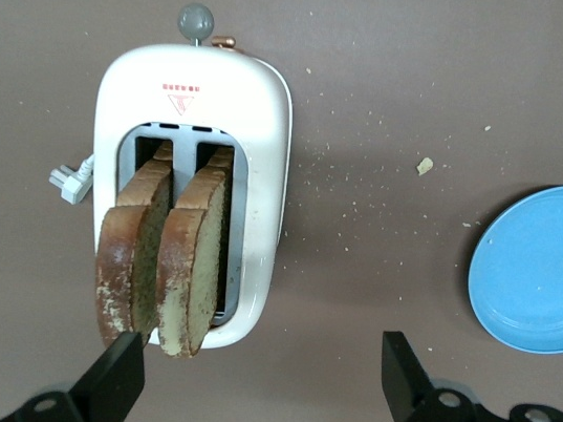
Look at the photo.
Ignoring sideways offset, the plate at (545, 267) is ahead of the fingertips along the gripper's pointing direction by 29.0 centimetres.
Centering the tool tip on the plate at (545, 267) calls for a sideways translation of 30.0 centimetres to the right.
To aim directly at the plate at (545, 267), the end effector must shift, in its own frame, down.
